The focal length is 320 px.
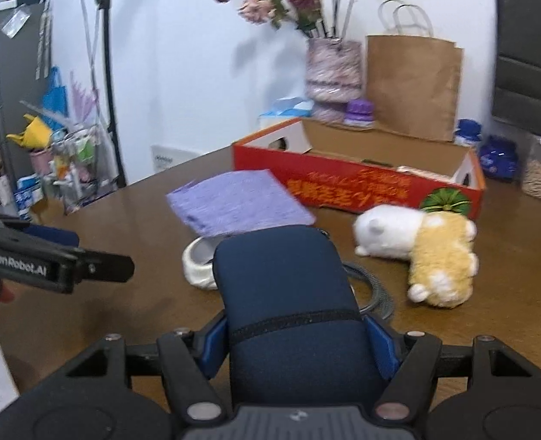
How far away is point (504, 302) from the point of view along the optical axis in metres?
0.240

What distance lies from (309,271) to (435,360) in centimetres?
7.0

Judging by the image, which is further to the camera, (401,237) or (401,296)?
(401,237)

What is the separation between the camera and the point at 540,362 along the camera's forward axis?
0.173 meters

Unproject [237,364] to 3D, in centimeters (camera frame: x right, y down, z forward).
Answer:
(-1.3, 5.2, 10.7)

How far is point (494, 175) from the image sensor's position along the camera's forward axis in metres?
0.530

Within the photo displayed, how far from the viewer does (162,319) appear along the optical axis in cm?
24.5

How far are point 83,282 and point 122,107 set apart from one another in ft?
4.717

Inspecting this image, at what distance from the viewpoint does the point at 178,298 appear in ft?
0.880

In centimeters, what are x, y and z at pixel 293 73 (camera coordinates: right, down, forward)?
(5.7, -41.2, 83.1)

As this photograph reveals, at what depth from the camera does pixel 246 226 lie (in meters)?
0.302

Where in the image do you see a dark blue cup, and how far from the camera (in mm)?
(286, 288), 127 mm

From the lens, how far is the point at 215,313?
25.4cm

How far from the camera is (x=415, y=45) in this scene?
0.541 metres

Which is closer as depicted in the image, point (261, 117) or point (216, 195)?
point (216, 195)

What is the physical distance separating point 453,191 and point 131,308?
0.348 m

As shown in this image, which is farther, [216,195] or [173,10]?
[173,10]

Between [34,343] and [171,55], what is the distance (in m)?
1.168
